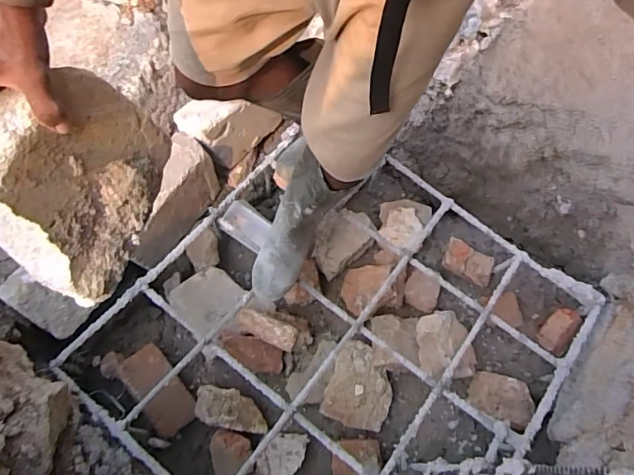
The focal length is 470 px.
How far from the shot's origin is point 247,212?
1250mm

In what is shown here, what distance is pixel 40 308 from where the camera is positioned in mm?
971

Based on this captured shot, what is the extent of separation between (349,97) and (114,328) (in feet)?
3.040

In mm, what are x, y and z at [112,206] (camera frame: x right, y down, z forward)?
(-234, -35, 541)

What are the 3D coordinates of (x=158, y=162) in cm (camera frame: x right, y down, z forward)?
(-20.1, -9.5, 60.3)

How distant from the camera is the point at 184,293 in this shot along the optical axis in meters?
1.196

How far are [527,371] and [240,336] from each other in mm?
754

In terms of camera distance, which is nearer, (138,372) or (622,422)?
(622,422)

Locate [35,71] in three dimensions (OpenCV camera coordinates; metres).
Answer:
(-0.257, -0.151, 0.433)

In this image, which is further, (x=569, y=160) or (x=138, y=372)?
(x=569, y=160)

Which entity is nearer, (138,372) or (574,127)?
(138,372)

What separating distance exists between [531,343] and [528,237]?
33.4 centimetres

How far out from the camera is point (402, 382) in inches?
47.97

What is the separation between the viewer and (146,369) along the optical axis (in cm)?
110.4

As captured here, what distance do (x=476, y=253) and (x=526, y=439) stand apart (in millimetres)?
485

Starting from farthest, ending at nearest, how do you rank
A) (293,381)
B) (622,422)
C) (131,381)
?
(293,381)
(131,381)
(622,422)

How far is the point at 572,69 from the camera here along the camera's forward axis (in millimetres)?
1248

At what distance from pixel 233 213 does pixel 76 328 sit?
0.454 meters

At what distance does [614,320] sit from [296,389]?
78.2 cm

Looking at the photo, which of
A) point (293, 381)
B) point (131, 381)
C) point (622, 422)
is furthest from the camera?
point (293, 381)

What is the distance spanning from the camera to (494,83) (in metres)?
1.231

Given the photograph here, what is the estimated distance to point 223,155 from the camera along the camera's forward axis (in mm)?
1287

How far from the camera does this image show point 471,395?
1202 mm
